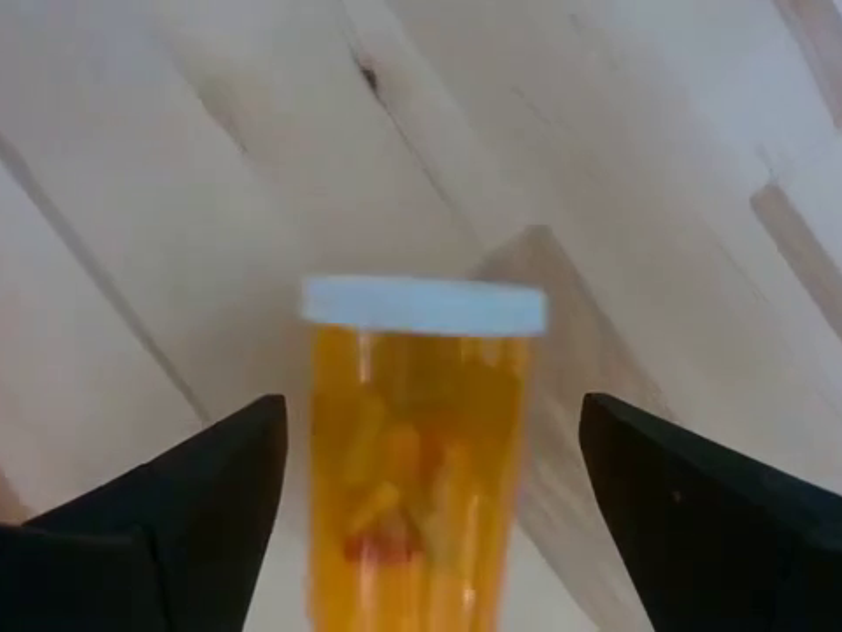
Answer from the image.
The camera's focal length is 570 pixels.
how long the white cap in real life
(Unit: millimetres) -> Roughly 57 mm at its longest.
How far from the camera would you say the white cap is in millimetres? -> Maybe 123 mm.
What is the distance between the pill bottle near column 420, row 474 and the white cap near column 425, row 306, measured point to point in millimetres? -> ~36 mm
